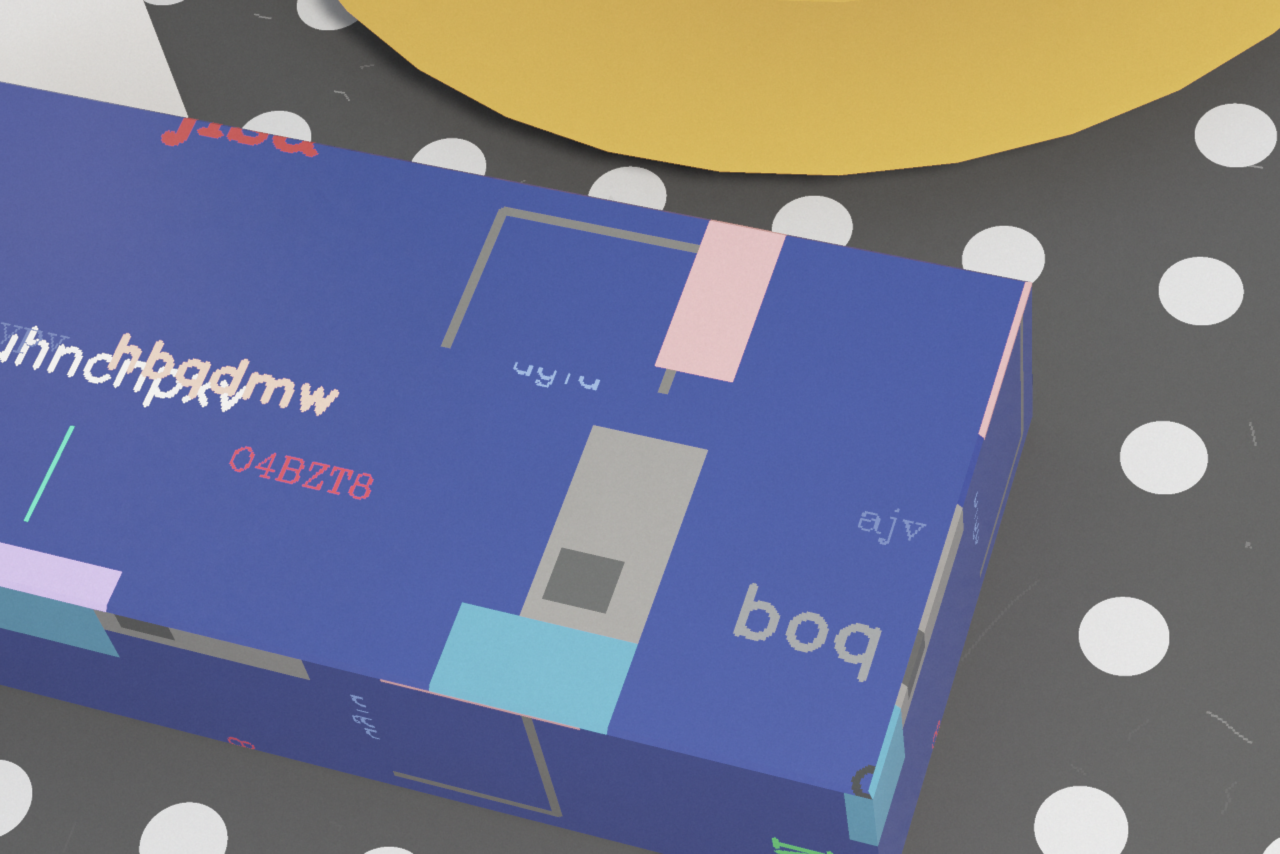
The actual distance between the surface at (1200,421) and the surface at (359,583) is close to 0.139 m.
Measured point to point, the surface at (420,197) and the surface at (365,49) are 0.078 m apart.
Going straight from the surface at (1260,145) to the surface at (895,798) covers 0.145 m.
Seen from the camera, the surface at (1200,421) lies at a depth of 0.465 m.
